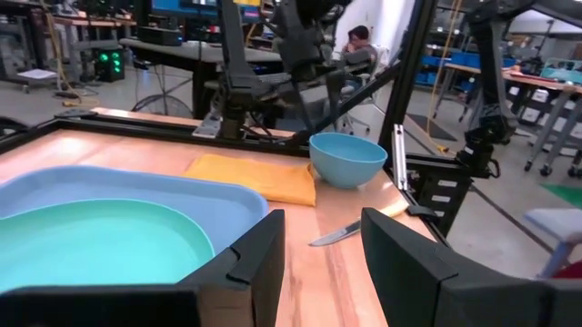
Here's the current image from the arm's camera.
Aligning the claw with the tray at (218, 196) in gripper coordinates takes 12.9 cm left and 14.7 cm down.
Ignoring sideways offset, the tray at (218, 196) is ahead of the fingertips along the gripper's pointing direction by 32.3 cm.
